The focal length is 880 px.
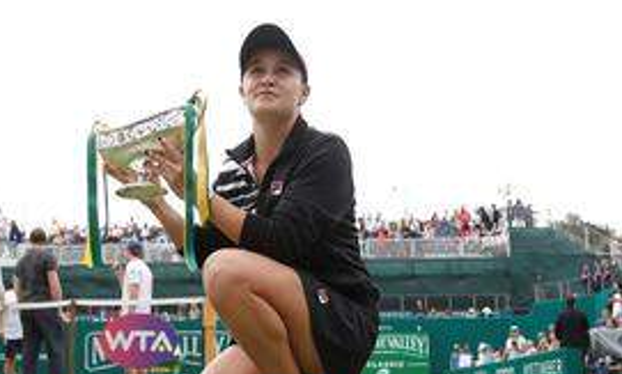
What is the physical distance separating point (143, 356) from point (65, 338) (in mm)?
2641

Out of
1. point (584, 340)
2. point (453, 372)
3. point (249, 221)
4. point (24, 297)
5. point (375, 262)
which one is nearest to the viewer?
point (249, 221)

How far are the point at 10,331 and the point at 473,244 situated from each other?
923 inches

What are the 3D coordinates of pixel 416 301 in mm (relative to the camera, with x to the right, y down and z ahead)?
(3793, 4180, 32223)

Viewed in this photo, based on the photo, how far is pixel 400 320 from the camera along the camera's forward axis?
24.4 m

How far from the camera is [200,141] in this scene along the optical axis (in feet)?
10.4

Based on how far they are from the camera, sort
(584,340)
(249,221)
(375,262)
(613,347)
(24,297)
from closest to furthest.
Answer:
(249,221) < (24,297) < (613,347) < (584,340) < (375,262)

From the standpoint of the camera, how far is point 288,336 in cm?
346

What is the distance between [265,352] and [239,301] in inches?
10.4

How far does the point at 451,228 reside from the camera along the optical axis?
35.4 metres

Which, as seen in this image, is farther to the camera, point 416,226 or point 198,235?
point 416,226

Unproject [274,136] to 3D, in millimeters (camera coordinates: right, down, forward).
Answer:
(-160, -213, 3774)

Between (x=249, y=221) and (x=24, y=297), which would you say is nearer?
(x=249, y=221)

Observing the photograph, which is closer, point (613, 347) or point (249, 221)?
point (249, 221)

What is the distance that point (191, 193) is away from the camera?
10.4 ft

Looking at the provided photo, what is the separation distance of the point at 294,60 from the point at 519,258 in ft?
96.8

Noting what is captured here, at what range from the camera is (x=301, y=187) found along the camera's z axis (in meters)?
3.48

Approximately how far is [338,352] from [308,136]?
2.97 ft

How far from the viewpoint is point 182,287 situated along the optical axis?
31.0 m

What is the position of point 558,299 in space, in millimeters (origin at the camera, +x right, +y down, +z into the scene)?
(7300, 3349, 26566)

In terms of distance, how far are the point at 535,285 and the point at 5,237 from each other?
20.9 m

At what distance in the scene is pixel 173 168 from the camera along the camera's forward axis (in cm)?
320

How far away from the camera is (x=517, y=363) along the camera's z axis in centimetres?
1800
